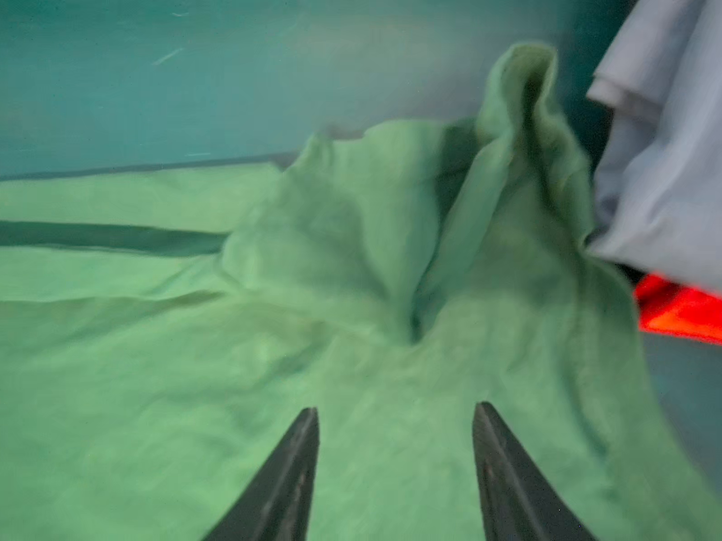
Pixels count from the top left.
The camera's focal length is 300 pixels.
**Question:** Q: distance between the red t-shirt at 719,323 and the folded grey t-shirt at 709,164? Roughly is fine. Tell me briefly.
**Answer:** About 8 cm.

**Question:** Depth of the red t-shirt at 719,323 from the viewer? Roughly is fine. Tell me briefly.
**Answer:** I'd estimate 13 cm.

**Question:** At what distance from the camera does the folded grey t-shirt at 709,164 appear? Roughly is fine. Tell me briefly.
**Answer:** 10 cm or so.

**Question:** Check if the point at 235,451 is closer to camera than the point at 253,502. Write 1 for yes and 0 for no.
**Answer:** 0

**Question:** What is the depth value of the point at 599,389? Roughly is fine. Tell me briefly.
**Answer:** About 16 cm.

